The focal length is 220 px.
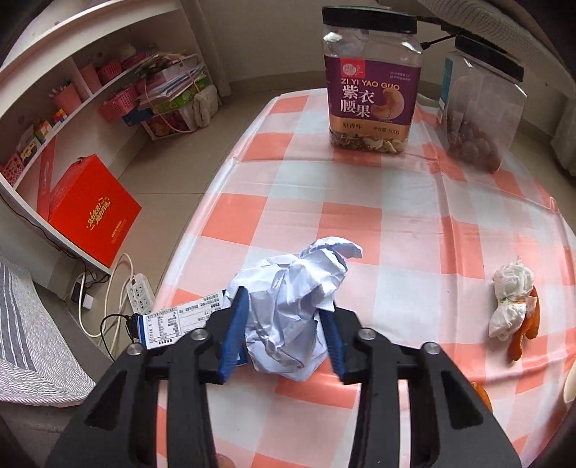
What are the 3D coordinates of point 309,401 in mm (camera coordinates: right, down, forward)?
(18, 112, 122)

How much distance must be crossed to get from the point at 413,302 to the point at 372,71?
19.6cm

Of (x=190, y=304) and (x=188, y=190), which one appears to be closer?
(x=190, y=304)

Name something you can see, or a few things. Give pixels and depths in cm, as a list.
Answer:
- crumpled paper ball [291,306]: 8.2 cm

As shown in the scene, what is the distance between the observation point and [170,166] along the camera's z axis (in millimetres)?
781

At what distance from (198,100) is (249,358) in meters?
1.013

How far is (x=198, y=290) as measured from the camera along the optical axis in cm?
18.1

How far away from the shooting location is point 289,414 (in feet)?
0.389

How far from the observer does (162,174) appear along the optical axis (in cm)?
76.6

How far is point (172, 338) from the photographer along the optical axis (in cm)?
14.1

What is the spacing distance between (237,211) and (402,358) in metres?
0.193

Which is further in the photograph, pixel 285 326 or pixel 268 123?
pixel 268 123

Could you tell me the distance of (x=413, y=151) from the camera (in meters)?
0.215

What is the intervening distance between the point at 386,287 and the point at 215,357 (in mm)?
134

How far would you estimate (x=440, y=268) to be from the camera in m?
0.148

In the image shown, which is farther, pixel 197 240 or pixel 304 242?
pixel 197 240

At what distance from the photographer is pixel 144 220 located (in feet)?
2.132

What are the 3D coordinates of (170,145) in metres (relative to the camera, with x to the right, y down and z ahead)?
(-0.536, -0.442, 0.889)
